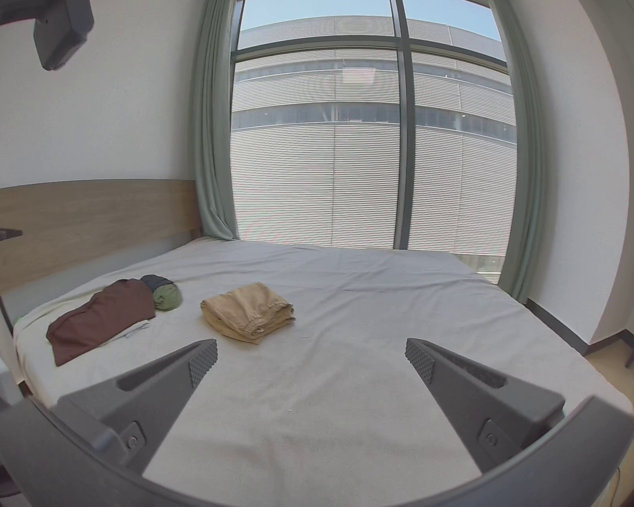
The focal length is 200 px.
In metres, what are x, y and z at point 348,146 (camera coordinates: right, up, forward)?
(0.236, 0.774, 1.364)

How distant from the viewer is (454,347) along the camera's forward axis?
0.464m

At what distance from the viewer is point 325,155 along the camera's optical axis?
4.580ft

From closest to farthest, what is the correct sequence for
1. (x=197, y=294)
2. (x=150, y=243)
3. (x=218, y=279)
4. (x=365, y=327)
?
(x=365, y=327) < (x=197, y=294) < (x=218, y=279) < (x=150, y=243)

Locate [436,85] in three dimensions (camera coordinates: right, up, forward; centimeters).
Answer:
(90.6, 122.3, 108.5)

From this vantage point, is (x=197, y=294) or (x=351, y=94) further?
(x=351, y=94)

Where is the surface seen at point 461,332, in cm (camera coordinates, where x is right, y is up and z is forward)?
(43.4, -24.2, 52.0)

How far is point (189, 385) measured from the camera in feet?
0.215

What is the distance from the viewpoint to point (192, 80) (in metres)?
1.149

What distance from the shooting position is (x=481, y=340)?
0.472 metres

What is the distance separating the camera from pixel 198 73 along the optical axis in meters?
1.079

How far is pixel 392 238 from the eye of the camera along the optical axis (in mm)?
1493

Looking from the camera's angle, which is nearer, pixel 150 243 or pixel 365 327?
pixel 365 327

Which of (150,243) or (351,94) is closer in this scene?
(150,243)

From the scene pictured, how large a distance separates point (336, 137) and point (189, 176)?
1186mm

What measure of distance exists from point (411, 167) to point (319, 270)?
936mm

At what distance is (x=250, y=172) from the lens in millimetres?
1471

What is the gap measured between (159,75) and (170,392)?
1803 mm

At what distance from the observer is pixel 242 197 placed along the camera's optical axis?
4.957 ft

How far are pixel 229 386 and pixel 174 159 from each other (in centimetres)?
153.1

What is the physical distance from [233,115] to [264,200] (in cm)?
77.5

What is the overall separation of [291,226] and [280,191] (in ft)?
0.913

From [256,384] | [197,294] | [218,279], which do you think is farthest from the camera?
[218,279]
